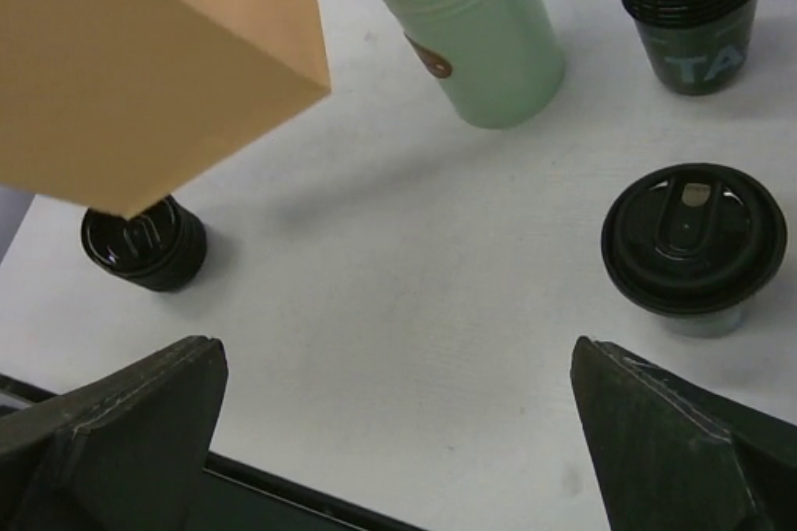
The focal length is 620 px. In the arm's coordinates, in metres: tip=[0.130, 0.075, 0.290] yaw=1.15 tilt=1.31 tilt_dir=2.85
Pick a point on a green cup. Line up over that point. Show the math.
Green cup: pixel (483, 33)
Where the gripper would land: (597, 438)
Error right in the picture: about -0.031 m
Error up in the picture: about 0.270 m
Picture right, in the arm's axes = (cos(yaw), sin(yaw)) = (cos(1.15), sin(1.15)) = (0.408, 0.913)
Picture up, in the arm's axes = (-sin(yaw), cos(yaw)) = (-0.913, 0.408)
Move = error right * picture right + error up * picture up = -0.031 * (0.408, 0.913) + 0.270 * (-0.913, 0.408) = (-0.259, 0.082) m
Target = tip + move = (0.130, 0.075) + (-0.259, 0.082) = (-0.129, 0.157) m
Distance to move = sqrt((-0.259)^2 + 0.082^2) = 0.272 m
Lined up before moving (within 0.02 m)? 0.272 >= 0.02, so no
